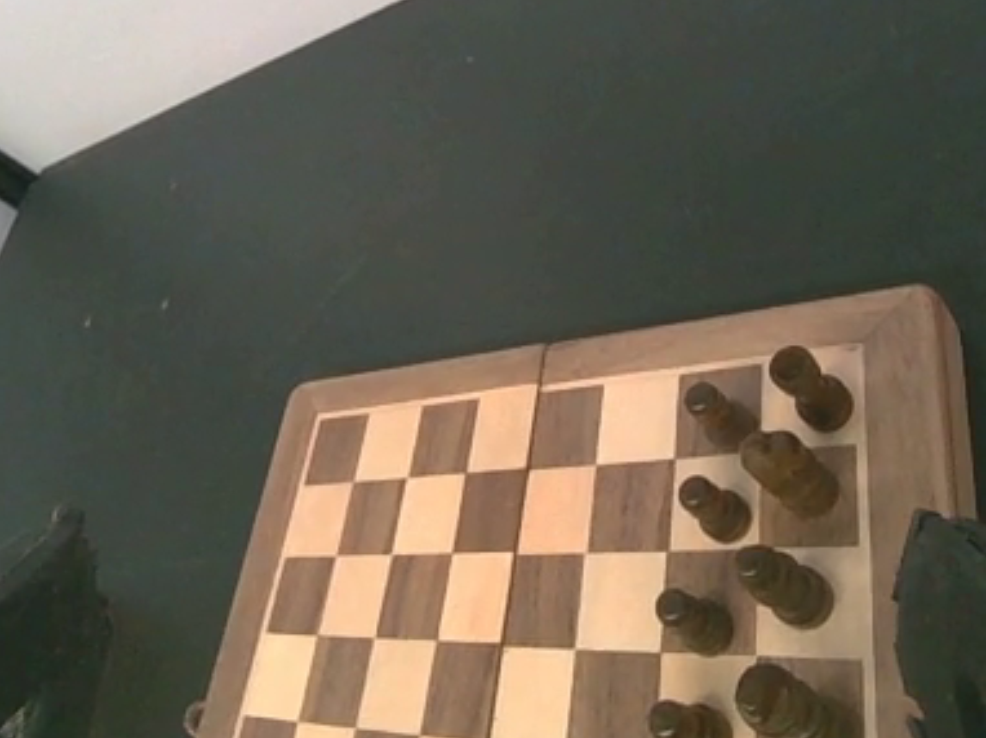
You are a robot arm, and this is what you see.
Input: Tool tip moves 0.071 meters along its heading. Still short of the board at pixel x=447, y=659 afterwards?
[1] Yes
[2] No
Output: [1]
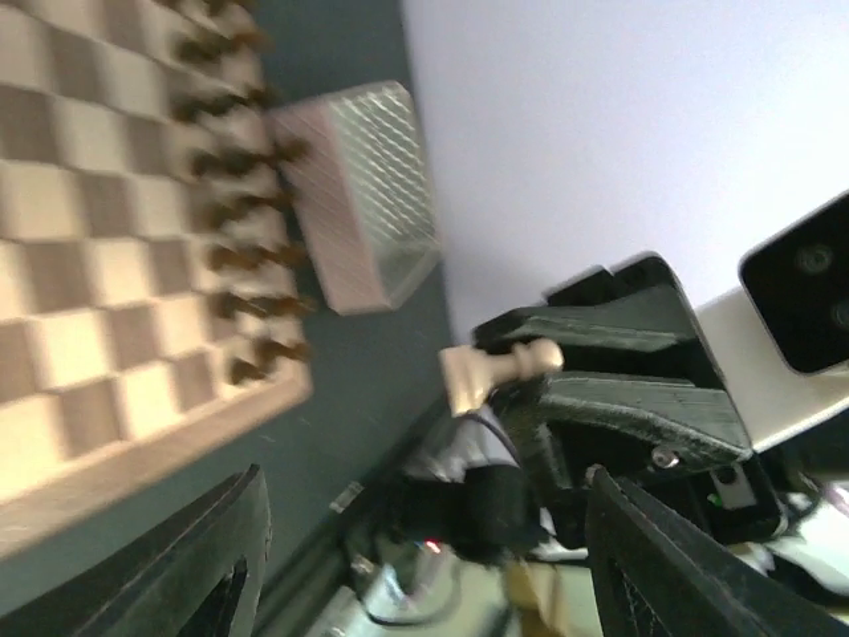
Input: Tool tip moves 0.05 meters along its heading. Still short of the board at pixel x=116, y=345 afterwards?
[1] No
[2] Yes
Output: [2]
